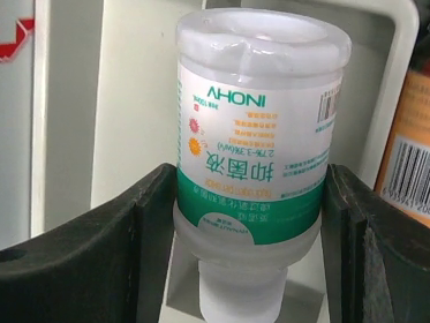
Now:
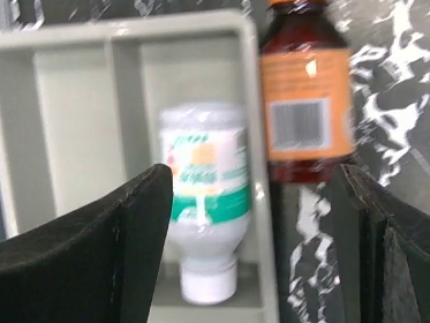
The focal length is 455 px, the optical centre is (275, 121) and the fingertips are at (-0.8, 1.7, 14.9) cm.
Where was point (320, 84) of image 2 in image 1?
out of view
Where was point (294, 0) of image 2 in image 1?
out of view
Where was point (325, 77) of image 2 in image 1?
out of view
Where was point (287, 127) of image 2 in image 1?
[412, 178]
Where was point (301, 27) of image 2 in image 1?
out of view
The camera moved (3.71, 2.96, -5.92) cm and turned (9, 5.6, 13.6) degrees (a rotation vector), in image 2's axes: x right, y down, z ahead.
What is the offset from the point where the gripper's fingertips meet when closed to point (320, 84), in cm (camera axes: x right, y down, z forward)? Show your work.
Same point in image 1: out of view, so can't triangulate
Estimated depth ≈ 20.0 cm
Right of the camera = (x - centre x) · depth / focal length = (320 - 275) · 20.0 / 455 = 2.0 cm
Down from the camera = (y - centre y) · depth / focal length = (84 - 121) · 20.0 / 455 = -1.6 cm
Offset = (right, down, depth) - fingertips = (2.0, -1.6, 20.0) - (-0.8, 1.7, 14.9) = (2.8, -3.3, 5.1) cm
Between the fingers? no
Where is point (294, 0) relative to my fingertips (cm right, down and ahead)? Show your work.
Same point in image 1: out of view, so can't triangulate
Estimated depth ≈ 20.2 cm
Right of the camera = (x - centre x) · depth / focal length = (294 - 275) · 20.2 / 455 = 0.8 cm
Down from the camera = (y - centre y) · depth / focal length = (0 - 121) · 20.2 / 455 = -5.4 cm
Offset = (right, down, depth) - fingertips = (0.8, -5.4, 20.2) - (-0.8, 1.7, 14.9) = (1.6, -7.1, 5.3) cm
Between the fingers? no
